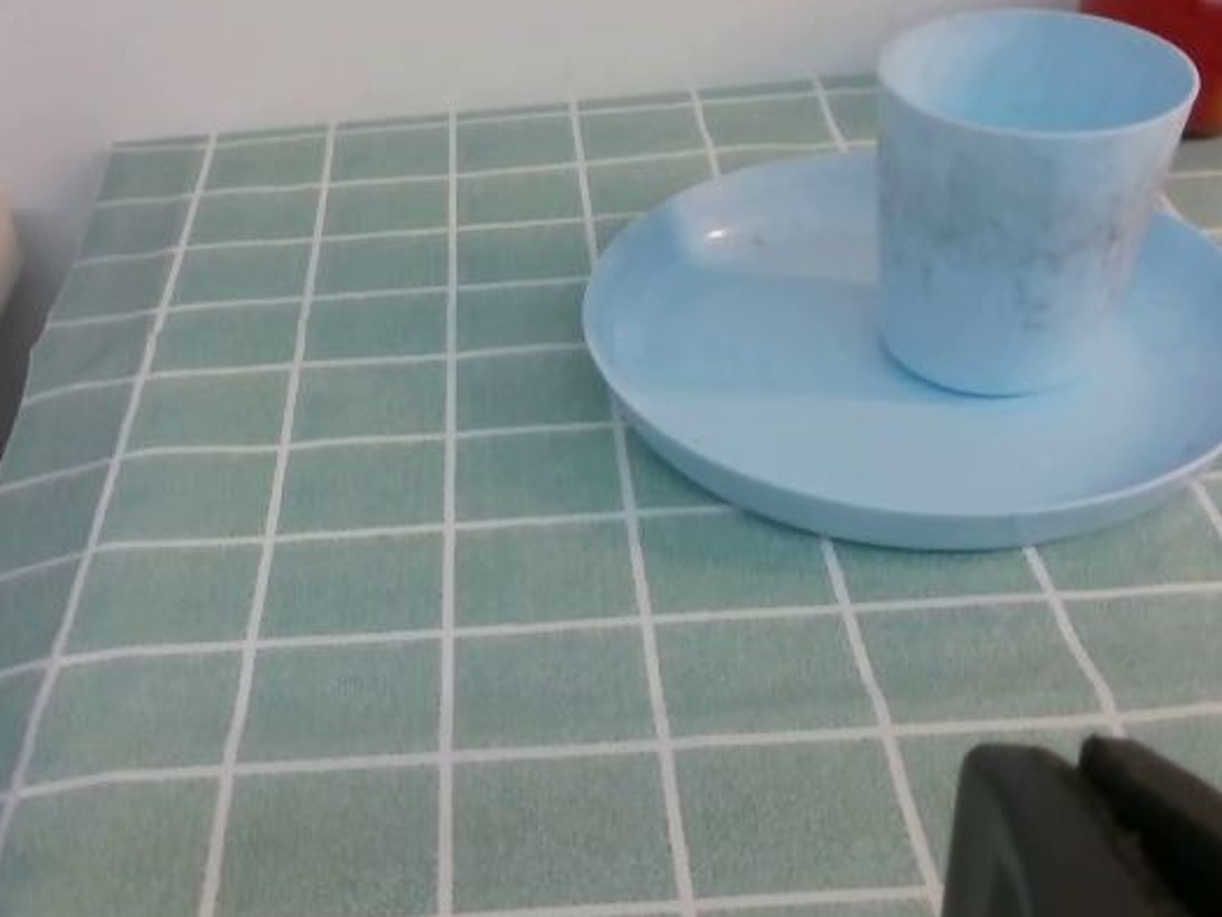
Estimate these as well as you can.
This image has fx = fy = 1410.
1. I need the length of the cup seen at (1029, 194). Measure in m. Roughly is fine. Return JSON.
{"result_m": 0.09}
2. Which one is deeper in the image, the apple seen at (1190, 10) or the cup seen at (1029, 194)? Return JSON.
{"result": "apple"}
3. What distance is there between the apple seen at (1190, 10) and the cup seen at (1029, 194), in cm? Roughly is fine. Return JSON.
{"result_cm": 14}
